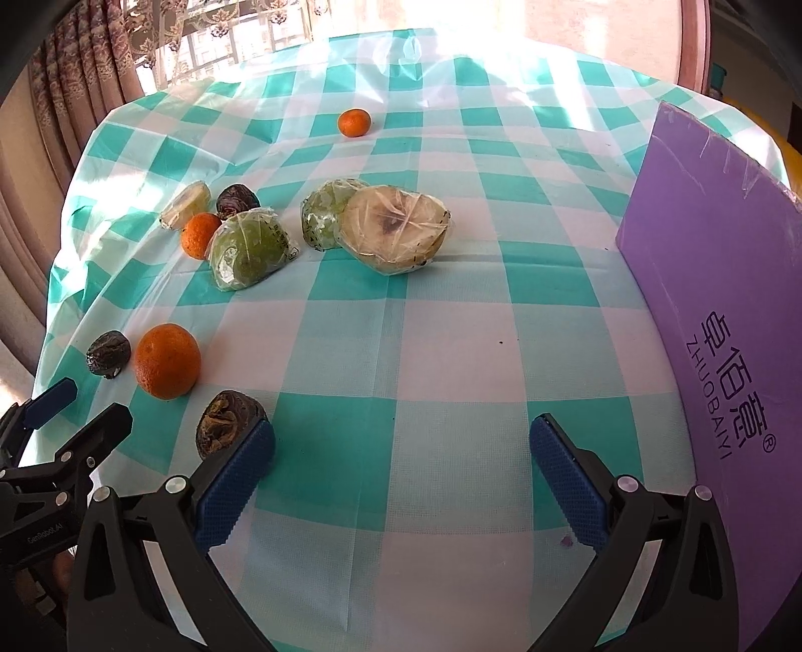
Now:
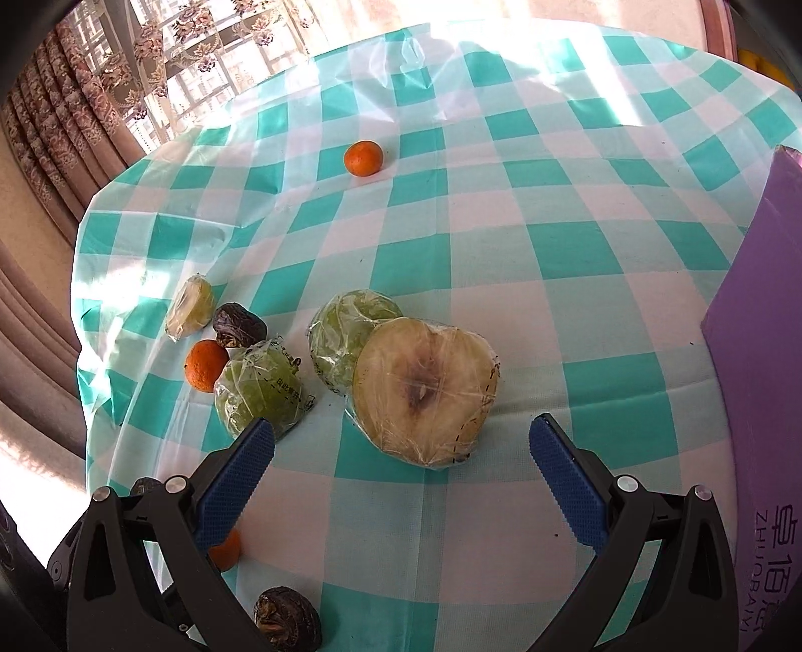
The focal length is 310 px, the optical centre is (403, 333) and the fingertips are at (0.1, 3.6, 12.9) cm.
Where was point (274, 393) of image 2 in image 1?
[269, 234]
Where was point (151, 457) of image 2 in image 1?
[119, 323]
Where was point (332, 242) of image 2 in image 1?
[320, 171]
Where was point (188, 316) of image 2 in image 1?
[187, 207]
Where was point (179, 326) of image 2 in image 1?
[176, 214]
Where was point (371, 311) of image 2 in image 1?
[358, 187]
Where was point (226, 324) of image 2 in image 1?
[232, 197]
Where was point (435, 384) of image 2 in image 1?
[403, 217]
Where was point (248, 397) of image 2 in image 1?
[248, 232]
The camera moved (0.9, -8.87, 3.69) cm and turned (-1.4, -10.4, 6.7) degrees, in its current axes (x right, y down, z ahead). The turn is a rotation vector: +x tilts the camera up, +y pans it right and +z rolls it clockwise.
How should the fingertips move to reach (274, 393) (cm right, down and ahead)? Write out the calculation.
Match in image 1: (269, 234)
Lens distortion: too large to triangulate
Depth by eye ≈ 14.7 cm
Right of the camera ≈ -6.6 cm
Down from the camera ≈ 3.1 cm
Offset = (right, down, depth) − fingertips = (-6.6, 3.1, 14.7) − (0.1, 3.6, 12.9) = (-6.7, -0.5, 1.8) cm
Between the fingers? no
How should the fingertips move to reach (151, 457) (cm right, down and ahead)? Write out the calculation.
Match in image 1: (119, 323)
Lens distortion: too large to triangulate
Depth by eye ≈ 18.0 cm
Right of the camera ≈ -21.2 cm
Down from the camera ≈ 10.5 cm
Offset = (right, down, depth) − fingertips = (-21.2, 10.5, 18.0) − (0.1, 3.6, 12.9) = (-21.3, 6.9, 5.1) cm
Between the fingers? no
